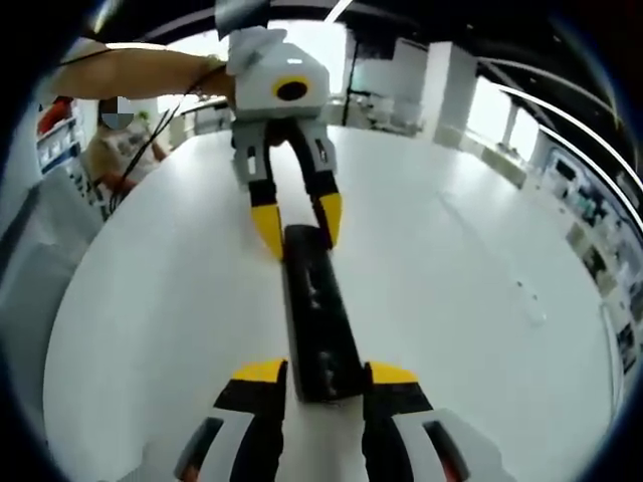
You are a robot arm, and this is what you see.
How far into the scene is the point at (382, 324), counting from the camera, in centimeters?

15

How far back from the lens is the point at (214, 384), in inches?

4

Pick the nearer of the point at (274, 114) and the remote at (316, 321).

remote at (316, 321)

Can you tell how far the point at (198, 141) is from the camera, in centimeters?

50

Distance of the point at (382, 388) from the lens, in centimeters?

8

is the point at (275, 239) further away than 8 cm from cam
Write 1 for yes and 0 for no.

1

